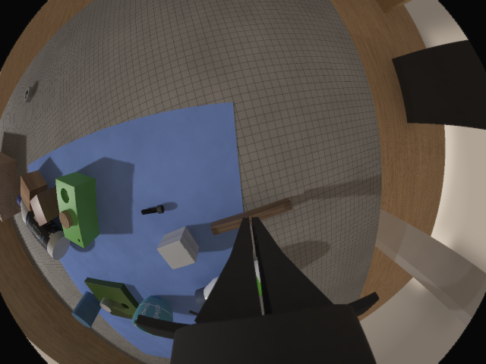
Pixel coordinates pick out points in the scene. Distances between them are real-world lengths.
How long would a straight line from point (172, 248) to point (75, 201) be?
123 mm
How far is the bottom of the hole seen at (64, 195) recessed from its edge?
5 mm
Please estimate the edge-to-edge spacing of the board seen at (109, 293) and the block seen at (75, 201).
96 mm
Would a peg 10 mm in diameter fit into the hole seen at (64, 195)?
Yes
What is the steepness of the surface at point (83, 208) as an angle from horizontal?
90 degrees
